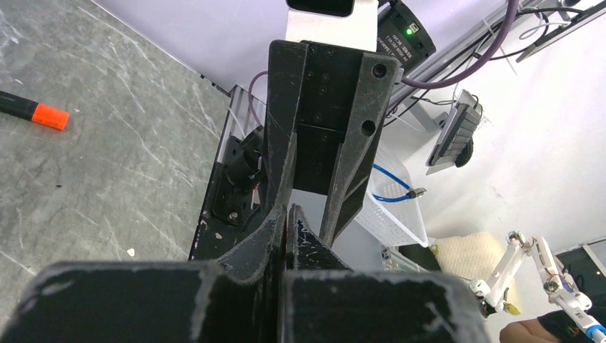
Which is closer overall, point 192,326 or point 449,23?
point 192,326

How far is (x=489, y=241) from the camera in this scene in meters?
1.444

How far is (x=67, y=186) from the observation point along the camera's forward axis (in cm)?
36.6

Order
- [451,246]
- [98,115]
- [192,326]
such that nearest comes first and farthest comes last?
[192,326]
[98,115]
[451,246]

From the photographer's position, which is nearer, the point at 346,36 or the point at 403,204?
the point at 346,36

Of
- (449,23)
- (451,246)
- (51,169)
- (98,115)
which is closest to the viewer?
(51,169)

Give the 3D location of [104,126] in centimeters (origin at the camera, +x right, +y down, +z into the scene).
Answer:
(-28.6, -6.8, 44.3)

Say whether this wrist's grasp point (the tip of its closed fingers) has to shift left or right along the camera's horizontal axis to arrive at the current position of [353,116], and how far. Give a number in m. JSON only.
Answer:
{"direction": "right", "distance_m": 0.035}

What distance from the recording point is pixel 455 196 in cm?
138.0

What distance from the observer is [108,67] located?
506mm

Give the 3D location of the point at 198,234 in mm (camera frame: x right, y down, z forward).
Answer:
(-155, 90, 459)

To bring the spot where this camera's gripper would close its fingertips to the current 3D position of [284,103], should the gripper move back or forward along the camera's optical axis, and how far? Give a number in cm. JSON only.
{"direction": "forward", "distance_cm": 2.9}

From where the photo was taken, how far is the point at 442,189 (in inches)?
52.28

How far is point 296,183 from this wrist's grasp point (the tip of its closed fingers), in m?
0.072

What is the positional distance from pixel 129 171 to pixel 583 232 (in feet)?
7.305

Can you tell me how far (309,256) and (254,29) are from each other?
0.674 meters

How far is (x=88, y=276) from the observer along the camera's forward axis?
0.033m

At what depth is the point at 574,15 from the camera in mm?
623

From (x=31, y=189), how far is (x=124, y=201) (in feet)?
0.313

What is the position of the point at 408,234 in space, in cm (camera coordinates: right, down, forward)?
(26.1, 15.1, 75.8)

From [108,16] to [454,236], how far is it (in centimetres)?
161.0

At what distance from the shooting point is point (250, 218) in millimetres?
540

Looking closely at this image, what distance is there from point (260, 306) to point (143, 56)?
0.653 m

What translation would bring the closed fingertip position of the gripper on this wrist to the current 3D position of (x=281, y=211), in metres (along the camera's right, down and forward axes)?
(-0.002, -0.002, -0.021)

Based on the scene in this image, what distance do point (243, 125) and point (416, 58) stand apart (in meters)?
0.482

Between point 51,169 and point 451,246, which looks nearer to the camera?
point 51,169

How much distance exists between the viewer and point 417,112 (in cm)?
82.8
